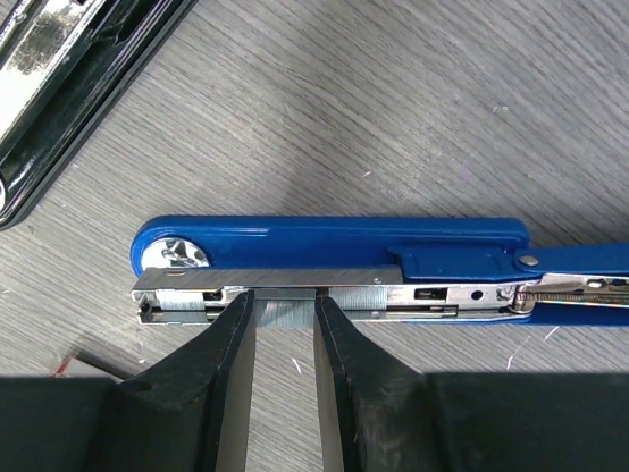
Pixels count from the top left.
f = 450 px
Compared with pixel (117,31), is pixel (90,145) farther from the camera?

Yep

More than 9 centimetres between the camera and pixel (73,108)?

Yep

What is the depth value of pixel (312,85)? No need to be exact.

Approximately 15 centimetres

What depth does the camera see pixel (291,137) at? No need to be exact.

Approximately 16 centimetres

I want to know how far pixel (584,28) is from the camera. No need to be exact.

Approximately 14 centimetres

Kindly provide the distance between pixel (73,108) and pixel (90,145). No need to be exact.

Approximately 2 centimetres

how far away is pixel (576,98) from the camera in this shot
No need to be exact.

Approximately 15 centimetres

